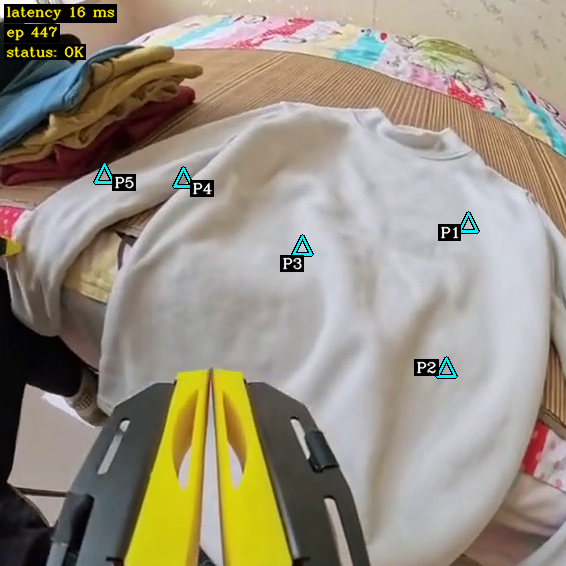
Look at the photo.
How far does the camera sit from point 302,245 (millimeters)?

336

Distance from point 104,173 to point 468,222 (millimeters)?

475

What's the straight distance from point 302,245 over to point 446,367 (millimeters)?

178

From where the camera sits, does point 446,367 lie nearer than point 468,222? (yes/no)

Yes

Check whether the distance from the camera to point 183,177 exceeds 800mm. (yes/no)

No

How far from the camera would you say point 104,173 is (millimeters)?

402

